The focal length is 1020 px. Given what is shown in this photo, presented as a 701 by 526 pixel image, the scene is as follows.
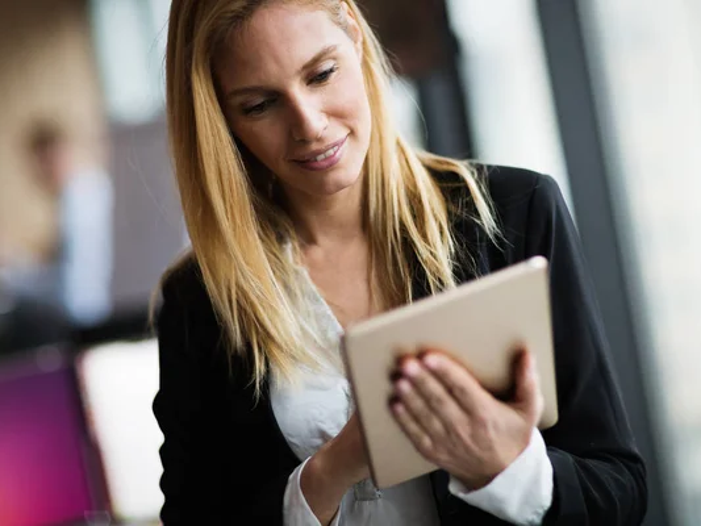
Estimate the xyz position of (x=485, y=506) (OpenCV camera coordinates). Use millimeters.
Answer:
(144, 258, 1076)

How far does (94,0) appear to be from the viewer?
644 cm

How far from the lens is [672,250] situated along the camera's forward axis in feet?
7.59

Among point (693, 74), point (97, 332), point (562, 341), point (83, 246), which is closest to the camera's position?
point (562, 341)

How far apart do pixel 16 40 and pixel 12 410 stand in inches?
186

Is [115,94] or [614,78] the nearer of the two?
[614,78]

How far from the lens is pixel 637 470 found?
1.20 metres

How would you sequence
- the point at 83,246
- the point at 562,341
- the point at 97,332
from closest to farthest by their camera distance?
the point at 562,341 < the point at 97,332 < the point at 83,246

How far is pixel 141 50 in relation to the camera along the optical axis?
21.3 feet

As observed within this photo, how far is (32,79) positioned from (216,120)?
17.9 ft

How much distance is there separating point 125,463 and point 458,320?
150 cm

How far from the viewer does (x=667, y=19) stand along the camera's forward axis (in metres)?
2.22

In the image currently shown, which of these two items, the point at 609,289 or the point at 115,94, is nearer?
the point at 609,289

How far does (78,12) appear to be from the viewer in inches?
251

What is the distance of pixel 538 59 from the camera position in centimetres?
245

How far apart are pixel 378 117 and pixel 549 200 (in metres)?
0.26

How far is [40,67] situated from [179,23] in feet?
17.9

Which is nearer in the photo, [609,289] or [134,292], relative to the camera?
[609,289]

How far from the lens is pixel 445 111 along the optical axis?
283cm

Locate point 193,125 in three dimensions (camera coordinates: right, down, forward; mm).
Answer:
(-205, -180, 1331)

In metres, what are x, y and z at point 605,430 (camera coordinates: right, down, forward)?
(0.30, 0.20, 1.19)

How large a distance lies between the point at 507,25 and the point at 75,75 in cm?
448

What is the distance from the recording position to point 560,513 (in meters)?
1.10
